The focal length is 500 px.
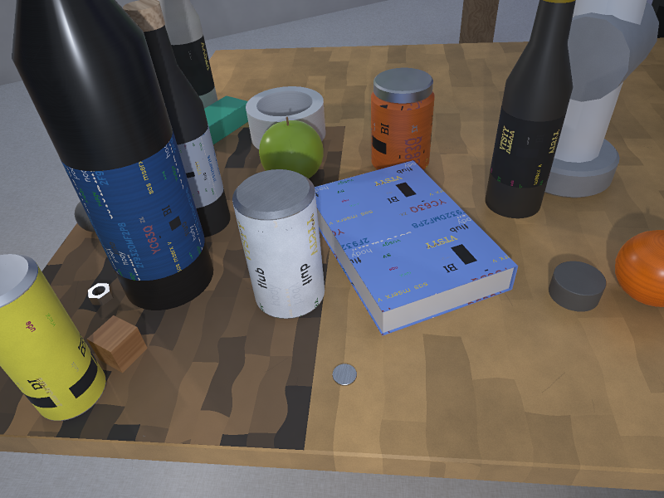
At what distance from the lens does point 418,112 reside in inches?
21.92

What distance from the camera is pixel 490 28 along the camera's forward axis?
231.2cm

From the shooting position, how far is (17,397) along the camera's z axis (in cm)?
41.2

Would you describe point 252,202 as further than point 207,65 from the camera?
No

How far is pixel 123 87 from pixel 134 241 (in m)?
0.130

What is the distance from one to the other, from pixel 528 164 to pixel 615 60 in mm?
117

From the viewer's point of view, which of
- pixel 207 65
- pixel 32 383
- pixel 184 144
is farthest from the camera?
pixel 207 65

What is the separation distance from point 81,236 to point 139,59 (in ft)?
0.940

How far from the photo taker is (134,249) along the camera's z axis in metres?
0.424

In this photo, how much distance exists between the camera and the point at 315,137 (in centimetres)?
58.8

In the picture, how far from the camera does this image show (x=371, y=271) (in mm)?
452

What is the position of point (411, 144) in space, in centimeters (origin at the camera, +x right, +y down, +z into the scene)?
(9.1, -12.1, 58.1)

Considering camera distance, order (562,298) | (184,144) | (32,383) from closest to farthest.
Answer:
(32,383) < (562,298) < (184,144)

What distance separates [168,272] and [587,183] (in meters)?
0.445

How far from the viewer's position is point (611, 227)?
0.526m

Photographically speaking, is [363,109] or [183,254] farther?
[363,109]

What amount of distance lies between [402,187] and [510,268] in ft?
0.508

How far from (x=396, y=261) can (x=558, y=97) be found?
20.8cm

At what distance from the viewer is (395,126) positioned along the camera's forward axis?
1.859 ft

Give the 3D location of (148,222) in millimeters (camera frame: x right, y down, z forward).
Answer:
(-149, -21, 411)

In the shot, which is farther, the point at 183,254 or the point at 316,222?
the point at 183,254

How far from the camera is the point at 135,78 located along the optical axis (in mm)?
351

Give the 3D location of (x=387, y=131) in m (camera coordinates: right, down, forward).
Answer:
(0.063, -0.134, 0.576)
